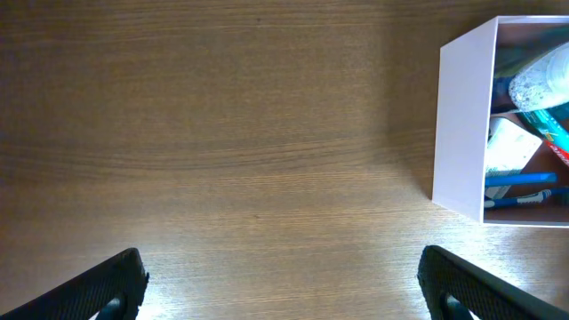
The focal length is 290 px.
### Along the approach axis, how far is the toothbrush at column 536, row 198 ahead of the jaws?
around 21.3 cm

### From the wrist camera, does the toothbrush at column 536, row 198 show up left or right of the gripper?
right

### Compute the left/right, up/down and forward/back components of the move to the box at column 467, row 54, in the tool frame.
right 18.5 cm / up 4.1 cm / forward 24.0 cm

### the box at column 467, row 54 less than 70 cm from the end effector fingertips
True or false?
true

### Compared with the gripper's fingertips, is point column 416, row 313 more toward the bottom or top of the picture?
bottom

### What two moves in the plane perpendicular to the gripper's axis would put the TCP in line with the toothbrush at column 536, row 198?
right 29.6 cm / down 11.7 cm

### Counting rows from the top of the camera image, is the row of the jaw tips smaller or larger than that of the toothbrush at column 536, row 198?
larger

